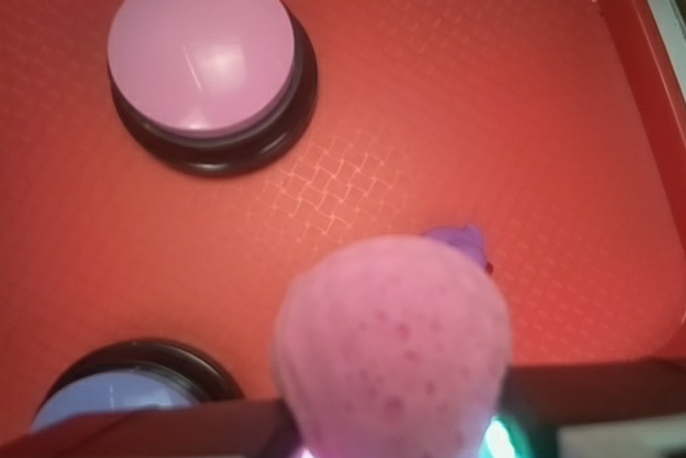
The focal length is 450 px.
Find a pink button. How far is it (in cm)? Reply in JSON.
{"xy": [200, 40], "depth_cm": 16.3}
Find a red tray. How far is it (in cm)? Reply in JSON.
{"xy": [500, 95], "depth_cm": 22.0}
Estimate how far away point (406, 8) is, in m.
0.213
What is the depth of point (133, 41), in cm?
15.9
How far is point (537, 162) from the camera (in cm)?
22.2
